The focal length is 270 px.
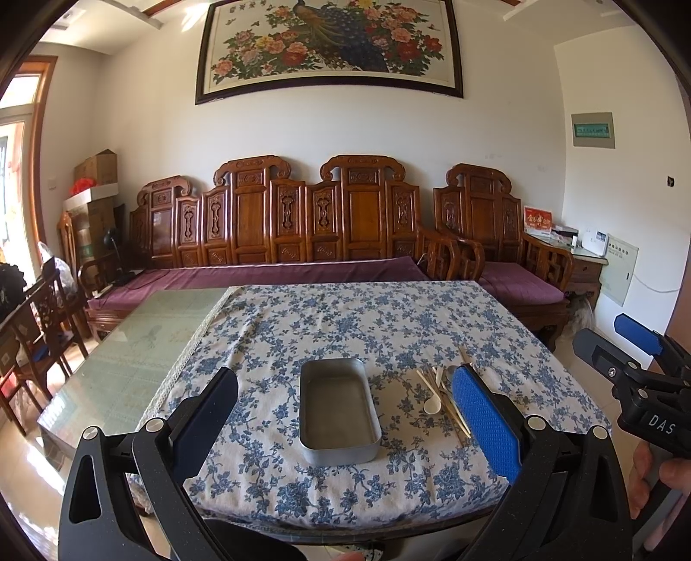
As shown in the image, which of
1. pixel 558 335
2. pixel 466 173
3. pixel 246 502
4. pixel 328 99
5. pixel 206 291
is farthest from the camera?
pixel 466 173

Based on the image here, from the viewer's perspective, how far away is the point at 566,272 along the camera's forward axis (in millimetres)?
1148

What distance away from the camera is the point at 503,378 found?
19.80 inches

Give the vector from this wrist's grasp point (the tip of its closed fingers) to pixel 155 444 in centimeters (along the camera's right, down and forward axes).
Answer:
(-5.8, 1.1, -7.5)

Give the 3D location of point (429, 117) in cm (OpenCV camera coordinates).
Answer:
(55.0, -115.3, 139.3)

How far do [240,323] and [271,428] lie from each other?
15.76 inches

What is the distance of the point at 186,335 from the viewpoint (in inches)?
26.27

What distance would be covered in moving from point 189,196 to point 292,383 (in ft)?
5.296

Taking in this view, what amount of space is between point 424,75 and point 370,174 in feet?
2.727

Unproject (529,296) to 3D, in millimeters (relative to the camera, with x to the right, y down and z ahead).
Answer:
(927, 15, 1103)

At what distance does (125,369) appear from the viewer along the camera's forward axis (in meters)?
0.502

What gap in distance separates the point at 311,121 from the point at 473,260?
1.267 meters

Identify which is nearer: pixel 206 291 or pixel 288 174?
pixel 206 291

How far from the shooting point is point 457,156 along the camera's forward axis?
1.493 metres

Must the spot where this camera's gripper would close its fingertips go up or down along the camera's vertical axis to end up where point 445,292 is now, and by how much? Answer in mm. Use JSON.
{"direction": "up", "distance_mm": 39}

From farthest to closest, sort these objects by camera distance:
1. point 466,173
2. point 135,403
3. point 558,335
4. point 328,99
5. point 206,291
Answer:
point 466,173
point 328,99
point 558,335
point 206,291
point 135,403

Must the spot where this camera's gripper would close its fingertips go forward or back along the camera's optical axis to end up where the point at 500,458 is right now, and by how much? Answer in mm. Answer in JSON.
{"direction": "back", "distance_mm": 64}

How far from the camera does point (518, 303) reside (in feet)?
3.600

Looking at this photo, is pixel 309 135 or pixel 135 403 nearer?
pixel 135 403

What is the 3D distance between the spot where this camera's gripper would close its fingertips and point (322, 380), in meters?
0.426

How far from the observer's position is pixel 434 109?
1.369 meters

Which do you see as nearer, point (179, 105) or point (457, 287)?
point (457, 287)

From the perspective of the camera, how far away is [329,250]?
1.603 m

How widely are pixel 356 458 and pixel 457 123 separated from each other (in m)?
1.896

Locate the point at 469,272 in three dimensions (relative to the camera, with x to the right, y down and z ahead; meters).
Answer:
(0.617, -0.105, 1.214)

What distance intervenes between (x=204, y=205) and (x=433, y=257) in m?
1.465

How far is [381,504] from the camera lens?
28.5 cm
